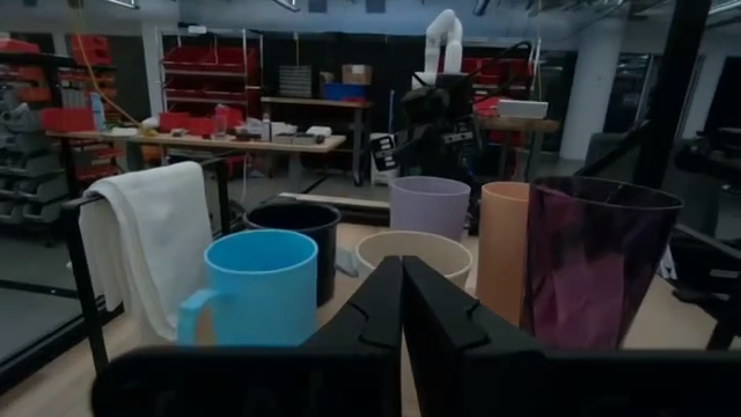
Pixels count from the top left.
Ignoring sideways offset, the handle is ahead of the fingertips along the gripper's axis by 10.8 cm.
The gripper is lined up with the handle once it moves 12.7 cm to the left and 8.5 cm down.
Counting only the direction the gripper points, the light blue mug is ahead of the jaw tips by 13.2 cm.
